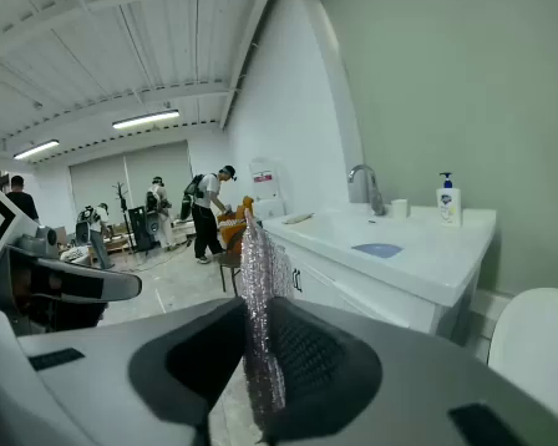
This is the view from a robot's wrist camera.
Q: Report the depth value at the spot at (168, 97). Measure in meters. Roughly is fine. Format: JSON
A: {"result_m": 2.27}
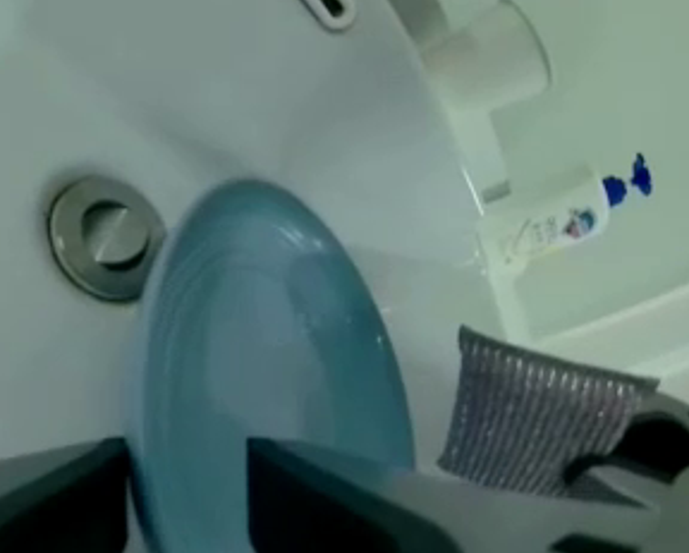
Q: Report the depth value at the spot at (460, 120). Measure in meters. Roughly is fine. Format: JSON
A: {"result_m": 0.26}
